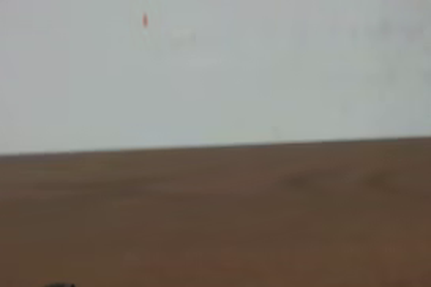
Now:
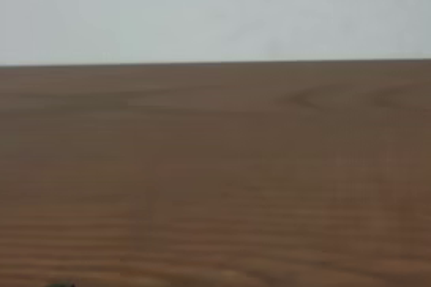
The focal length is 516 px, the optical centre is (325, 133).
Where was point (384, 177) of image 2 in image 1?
[380, 261]
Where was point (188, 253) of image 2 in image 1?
out of view
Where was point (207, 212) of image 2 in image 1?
out of view
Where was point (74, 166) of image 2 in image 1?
[91, 256]
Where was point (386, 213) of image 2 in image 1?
out of view
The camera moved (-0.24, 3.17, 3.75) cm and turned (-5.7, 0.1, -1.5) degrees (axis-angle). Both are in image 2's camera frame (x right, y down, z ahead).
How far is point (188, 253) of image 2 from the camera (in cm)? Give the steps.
In image 1: out of view, so can't triangulate
Depth ~ 34.3 cm
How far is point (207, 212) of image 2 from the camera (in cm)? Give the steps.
In image 1: out of view, so can't triangulate
Depth ~ 37.9 cm
